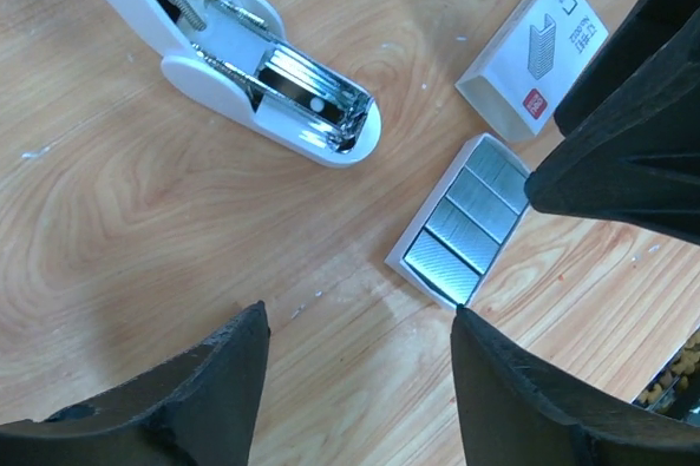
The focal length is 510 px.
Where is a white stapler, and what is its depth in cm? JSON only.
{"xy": [200, 17], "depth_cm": 12.9}
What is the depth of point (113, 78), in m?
0.15
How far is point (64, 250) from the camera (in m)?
0.14
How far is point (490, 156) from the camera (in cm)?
17.4
